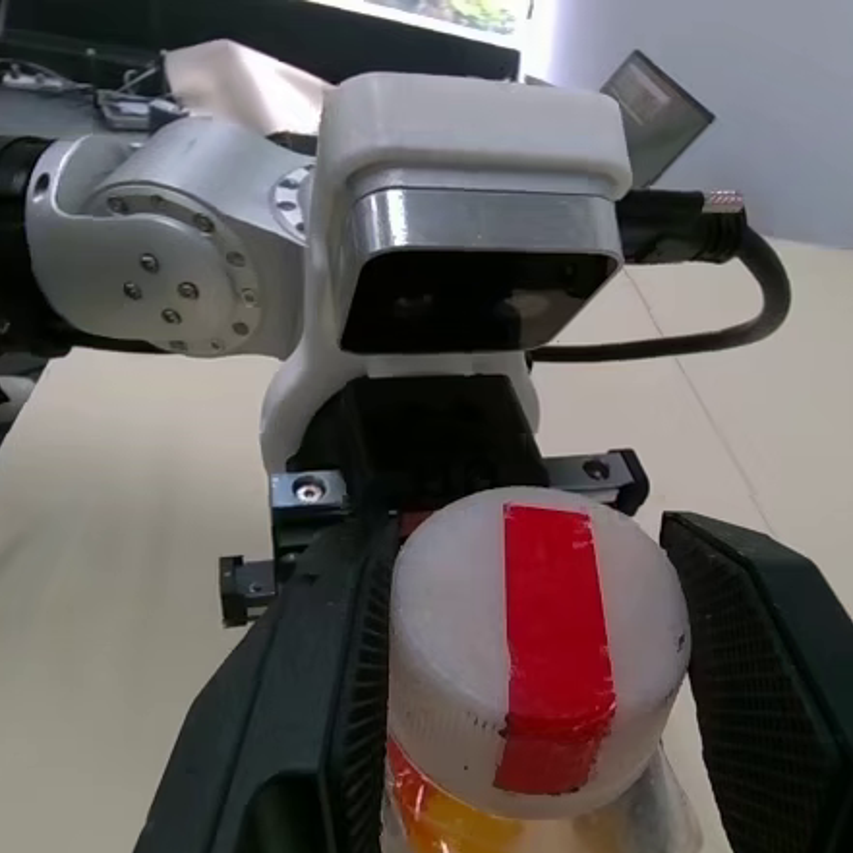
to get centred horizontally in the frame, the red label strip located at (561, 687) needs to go left.
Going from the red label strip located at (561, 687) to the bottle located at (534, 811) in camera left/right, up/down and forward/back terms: 2 mm to the left, 18 mm down and 8 mm forward.
